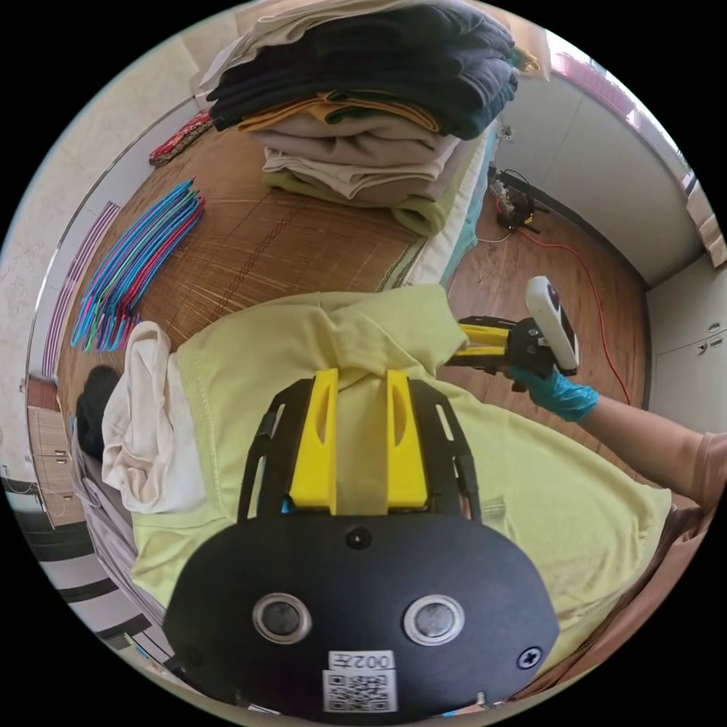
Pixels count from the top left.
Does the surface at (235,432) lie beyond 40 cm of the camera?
no
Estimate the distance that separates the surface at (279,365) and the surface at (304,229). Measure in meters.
I get 0.208 m.
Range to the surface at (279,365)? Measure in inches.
Estimated at 7.5 in.
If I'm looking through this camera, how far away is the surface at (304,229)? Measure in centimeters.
I'd say 26.0 cm.
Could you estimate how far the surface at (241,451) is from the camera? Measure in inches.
That's 7.4 in.
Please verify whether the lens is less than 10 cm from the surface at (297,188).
no
